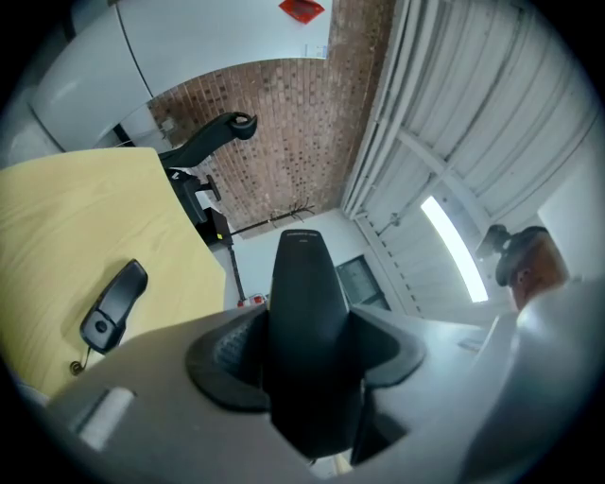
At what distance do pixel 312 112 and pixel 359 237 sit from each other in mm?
2351

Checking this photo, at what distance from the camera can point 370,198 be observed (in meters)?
2.482

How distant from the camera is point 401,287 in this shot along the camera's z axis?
2.216m

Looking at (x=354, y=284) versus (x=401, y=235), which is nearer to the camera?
(x=401, y=235)

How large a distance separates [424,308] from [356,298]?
1259 mm

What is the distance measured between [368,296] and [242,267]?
2.502 m

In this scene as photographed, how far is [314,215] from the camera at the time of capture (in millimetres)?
2959

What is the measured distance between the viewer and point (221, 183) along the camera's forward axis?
4.774 ft

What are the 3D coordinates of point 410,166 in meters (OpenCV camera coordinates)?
(1.337, -0.889, 1.449)

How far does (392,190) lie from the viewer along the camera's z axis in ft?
6.220

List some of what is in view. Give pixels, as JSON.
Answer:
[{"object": "slim dark-grey plastic telephone", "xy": [303, 302]}]

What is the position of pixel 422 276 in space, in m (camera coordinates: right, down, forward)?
(1.843, 0.617, 1.829)

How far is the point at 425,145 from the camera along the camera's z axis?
3.635 feet

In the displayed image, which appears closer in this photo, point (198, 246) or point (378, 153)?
point (198, 246)

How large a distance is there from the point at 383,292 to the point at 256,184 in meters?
2.957

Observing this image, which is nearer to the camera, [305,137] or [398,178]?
[305,137]

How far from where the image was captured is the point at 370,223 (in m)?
2.744

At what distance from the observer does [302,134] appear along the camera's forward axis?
1.326 meters
